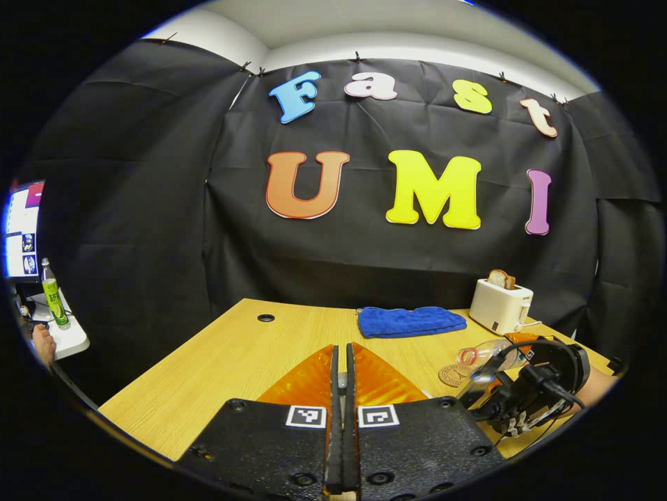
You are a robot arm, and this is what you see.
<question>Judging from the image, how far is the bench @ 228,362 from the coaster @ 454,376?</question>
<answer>452 mm.</answer>
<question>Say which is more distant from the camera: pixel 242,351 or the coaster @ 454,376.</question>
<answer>Pixel 242,351.</answer>
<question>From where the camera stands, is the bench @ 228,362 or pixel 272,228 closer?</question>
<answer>The bench @ 228,362.</answer>
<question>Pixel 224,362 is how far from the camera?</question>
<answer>347 mm.</answer>
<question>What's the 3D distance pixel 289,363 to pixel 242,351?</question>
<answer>109 mm.</answer>
